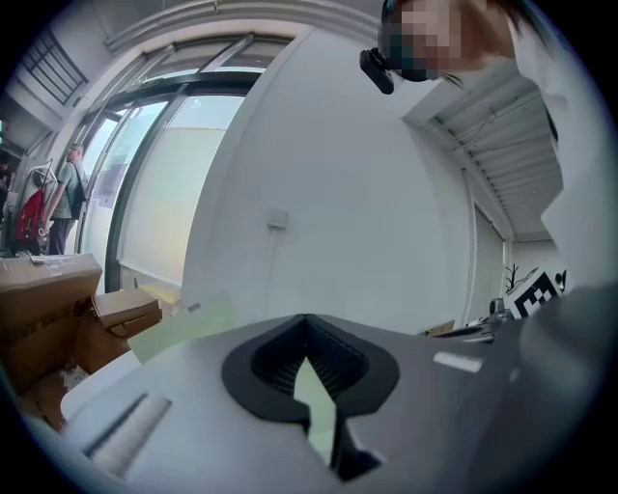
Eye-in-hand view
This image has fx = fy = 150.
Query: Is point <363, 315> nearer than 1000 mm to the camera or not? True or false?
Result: true
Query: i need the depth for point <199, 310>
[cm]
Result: 24.4
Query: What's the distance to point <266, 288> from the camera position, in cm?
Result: 60.1
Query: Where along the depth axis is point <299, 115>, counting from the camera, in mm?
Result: 679
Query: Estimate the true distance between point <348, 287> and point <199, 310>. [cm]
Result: 60.2
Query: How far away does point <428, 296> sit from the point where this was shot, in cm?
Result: 78.3
